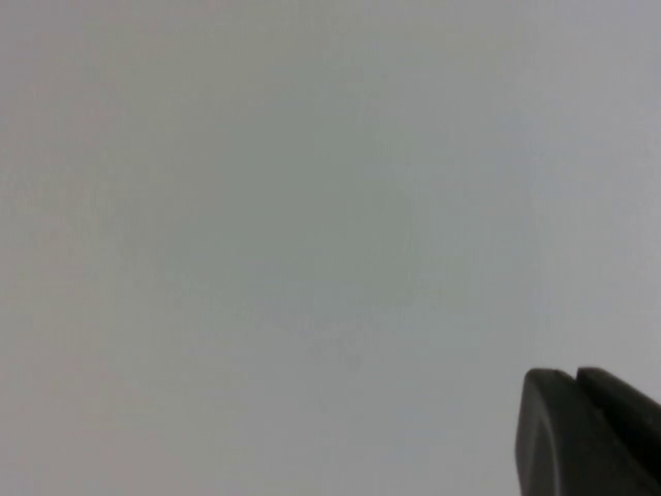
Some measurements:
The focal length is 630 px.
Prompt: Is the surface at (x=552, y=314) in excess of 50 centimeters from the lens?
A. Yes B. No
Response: B.

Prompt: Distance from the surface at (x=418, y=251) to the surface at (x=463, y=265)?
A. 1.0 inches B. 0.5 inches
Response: A.

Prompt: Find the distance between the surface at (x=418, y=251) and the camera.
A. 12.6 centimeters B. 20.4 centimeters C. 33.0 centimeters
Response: C.

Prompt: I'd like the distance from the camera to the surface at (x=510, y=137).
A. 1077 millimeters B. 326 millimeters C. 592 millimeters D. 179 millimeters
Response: B.

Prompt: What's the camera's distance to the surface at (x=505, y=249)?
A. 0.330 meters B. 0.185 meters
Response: A.

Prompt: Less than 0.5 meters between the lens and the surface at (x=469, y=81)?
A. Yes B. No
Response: A.

